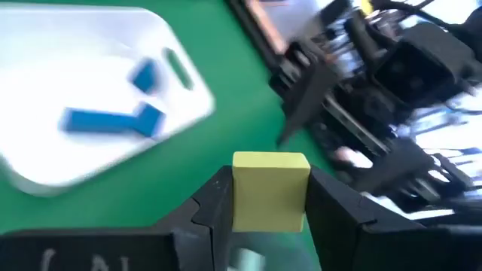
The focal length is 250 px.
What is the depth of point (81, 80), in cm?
27.0
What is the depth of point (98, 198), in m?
0.24
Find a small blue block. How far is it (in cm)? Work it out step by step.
Location: (149, 117)
Edges: (137, 115), (158, 125)
Apparent size = √((158 − 137)² + (125 − 115)²) = 23 px
Real size ≈ 2.6 cm
Depth = focal length × real size ÷ apparent size = 250 × 2.6 ÷ 23 = 28.3 cm
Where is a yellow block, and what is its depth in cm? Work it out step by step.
Location: (269, 173)
Edges: (271, 153), (271, 231)
Apparent size = 231 − 153 = 78 px
Real size ≈ 3.2 cm
Depth = focal length × real size ÷ apparent size = 250 × 3.2 ÷ 78 = 10.3 cm
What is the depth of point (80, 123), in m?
0.23
